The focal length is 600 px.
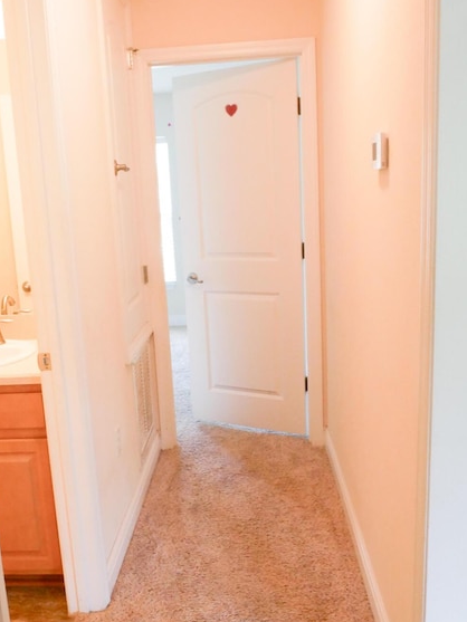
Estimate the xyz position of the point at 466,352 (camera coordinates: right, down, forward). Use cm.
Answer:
(49, 9, 129)

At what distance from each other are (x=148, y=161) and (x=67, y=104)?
1.22 metres

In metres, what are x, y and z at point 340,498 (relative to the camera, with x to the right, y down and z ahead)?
(0.49, 0.86, 2.77)

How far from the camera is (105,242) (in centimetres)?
232

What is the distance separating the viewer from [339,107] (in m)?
2.57

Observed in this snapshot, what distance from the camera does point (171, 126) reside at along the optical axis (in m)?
6.01

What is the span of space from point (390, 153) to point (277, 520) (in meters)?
1.65

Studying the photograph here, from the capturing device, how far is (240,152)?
3373 mm

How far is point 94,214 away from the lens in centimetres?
218

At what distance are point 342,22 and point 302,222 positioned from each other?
1084mm

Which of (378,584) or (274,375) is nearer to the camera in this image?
(378,584)

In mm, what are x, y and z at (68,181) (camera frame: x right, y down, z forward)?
(-516, -403, 1880)

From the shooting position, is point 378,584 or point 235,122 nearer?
point 378,584

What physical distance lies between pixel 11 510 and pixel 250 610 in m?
0.88

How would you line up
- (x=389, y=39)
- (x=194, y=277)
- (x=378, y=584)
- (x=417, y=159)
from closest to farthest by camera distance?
(x=417, y=159), (x=389, y=39), (x=378, y=584), (x=194, y=277)

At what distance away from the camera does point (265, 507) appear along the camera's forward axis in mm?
2720

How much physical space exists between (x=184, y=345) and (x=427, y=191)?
14.9 ft

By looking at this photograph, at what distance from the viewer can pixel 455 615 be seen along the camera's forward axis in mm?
1378

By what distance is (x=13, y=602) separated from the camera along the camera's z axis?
209 cm

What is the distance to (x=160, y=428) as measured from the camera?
3382 millimetres

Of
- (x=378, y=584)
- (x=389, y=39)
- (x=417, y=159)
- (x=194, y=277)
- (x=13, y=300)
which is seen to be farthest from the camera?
(x=194, y=277)

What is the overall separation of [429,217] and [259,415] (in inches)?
97.2

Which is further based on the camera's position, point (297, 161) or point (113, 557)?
point (297, 161)
